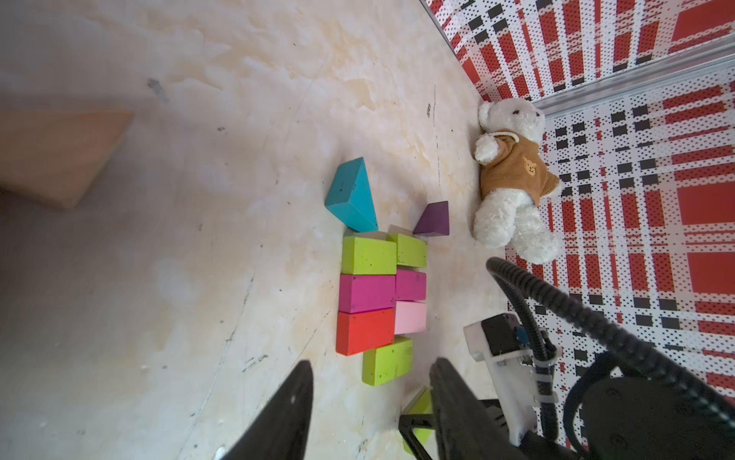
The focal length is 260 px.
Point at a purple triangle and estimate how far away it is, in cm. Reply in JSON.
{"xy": [432, 225], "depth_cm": 30.4}
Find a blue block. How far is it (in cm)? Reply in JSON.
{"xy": [348, 203], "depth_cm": 19.3}
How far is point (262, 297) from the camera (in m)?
0.166
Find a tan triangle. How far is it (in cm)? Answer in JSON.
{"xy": [72, 133], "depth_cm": 9.0}
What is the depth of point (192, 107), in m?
0.144
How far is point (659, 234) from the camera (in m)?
0.500
